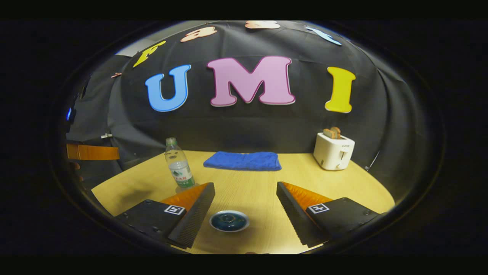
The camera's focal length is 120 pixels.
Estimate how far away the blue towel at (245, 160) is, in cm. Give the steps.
Actual span ≈ 35.1 cm
Edges: (206, 160), (278, 161)
Span in pixels = √((278 − 206)² + (161 − 160)²) = 72 px
Distance = focal length × actual span ÷ span in pixels = 120 × 35.1 ÷ 72 = 58.5 cm
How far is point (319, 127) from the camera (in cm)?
54.9
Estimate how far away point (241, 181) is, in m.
0.45
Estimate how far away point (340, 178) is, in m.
0.37
